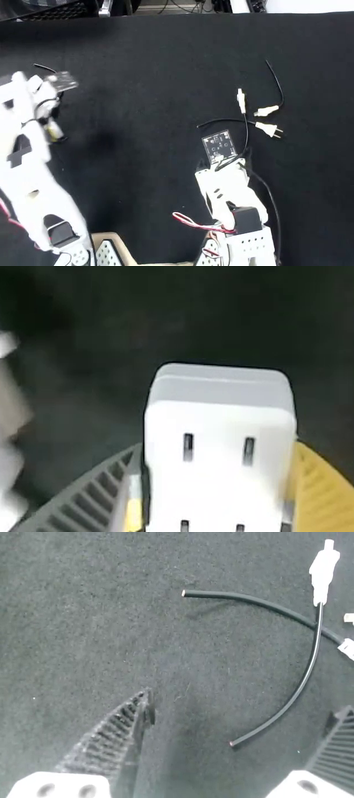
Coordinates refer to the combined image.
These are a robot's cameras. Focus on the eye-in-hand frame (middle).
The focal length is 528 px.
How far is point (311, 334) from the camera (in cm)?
12.7
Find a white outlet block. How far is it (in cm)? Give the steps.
Location: (221, 414)
Edge pixels: (146, 474), (285, 483)
Span in the image = √((285 − 146)² + (483 − 474)²) = 139 px
True span ≈ 3.0 cm
Distance = focal length × true span / span in the image = 528 × 3.0 / 139 = 11.4 cm
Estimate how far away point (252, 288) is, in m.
0.121
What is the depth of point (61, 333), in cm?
12.3
